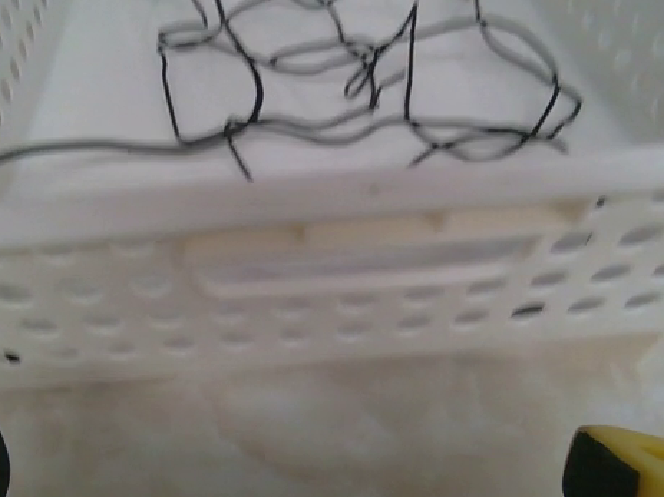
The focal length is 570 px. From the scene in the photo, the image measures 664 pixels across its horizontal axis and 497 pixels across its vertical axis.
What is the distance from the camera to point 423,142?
218 millimetres

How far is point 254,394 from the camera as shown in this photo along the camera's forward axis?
0.156m

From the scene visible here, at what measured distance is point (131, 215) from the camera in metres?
0.089

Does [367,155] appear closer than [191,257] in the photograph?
No

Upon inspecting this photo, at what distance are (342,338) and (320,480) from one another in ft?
0.118

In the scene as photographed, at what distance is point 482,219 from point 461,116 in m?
0.137

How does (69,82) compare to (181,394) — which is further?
(69,82)

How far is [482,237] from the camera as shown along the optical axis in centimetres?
10.5

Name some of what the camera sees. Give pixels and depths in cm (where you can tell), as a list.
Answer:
- black cables (408, 60)
- white basket (260, 311): 12.8 cm

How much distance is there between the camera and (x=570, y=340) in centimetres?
16.9

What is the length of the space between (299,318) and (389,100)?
13.1cm

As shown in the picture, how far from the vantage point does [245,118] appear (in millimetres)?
229

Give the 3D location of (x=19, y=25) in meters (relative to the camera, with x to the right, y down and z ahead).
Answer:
(-0.135, -0.097, 0.229)

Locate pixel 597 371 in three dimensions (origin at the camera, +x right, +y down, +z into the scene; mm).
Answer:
(73, 34, 163)

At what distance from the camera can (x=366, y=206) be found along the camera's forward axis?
3.62 inches

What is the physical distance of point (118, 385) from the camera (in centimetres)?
15.7

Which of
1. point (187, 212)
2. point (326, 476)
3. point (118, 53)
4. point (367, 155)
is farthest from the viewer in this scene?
point (118, 53)
